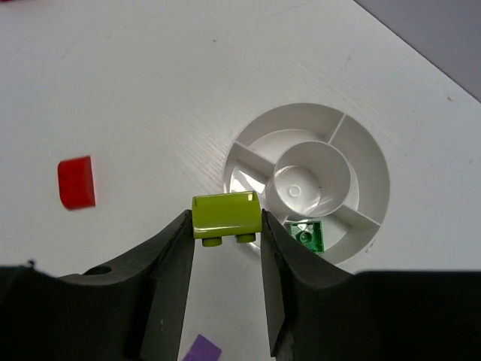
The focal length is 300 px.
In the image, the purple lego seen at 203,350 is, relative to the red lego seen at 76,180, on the right.
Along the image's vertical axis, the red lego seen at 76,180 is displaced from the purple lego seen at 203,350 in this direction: up.
